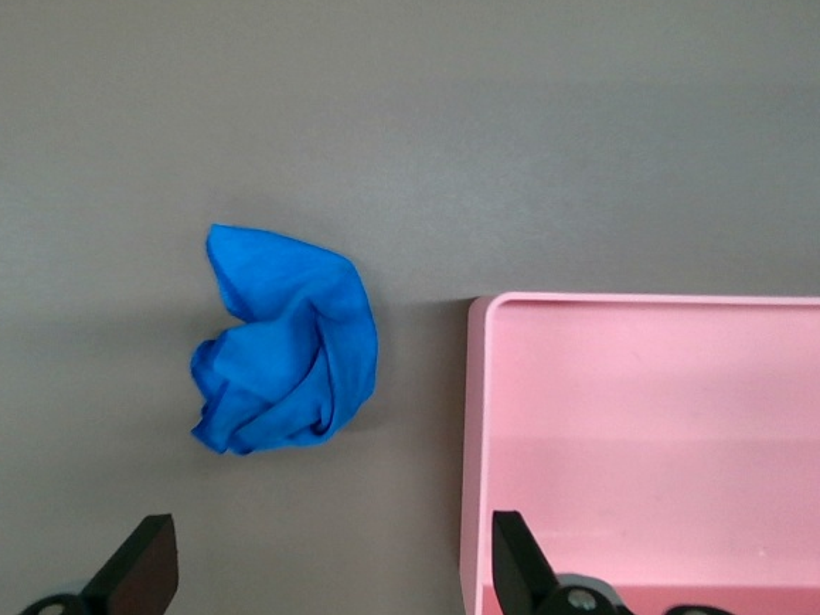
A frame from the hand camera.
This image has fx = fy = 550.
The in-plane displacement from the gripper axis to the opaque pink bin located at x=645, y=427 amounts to 22 centimetres to the right and 4 centimetres down.
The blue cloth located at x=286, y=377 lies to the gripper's left.
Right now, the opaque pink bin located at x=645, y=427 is 32 centimetres from the gripper tips.
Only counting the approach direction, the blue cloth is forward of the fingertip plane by 20 centimetres.
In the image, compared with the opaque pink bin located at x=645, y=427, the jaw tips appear lower.
